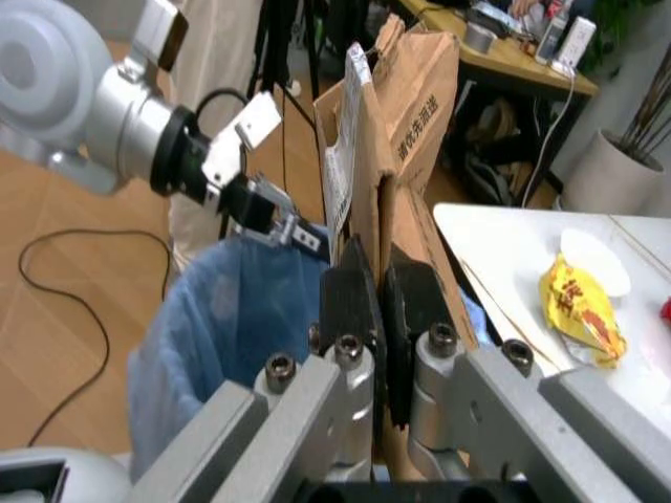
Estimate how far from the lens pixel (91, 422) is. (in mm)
854 mm
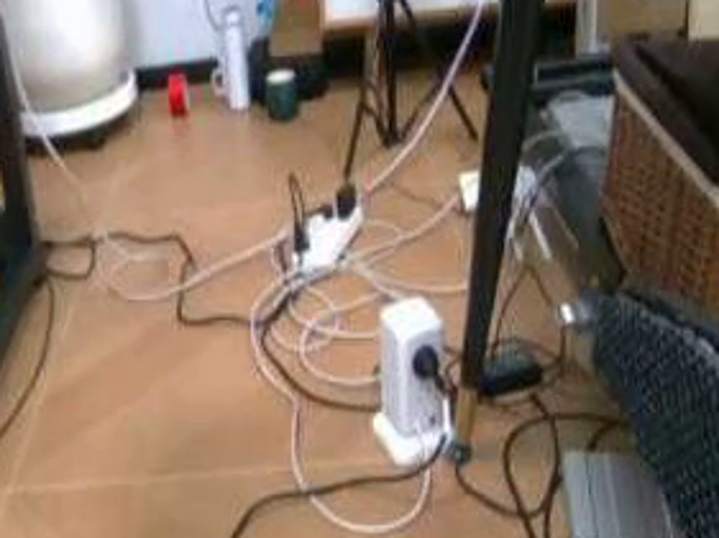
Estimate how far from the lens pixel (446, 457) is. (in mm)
1222 mm
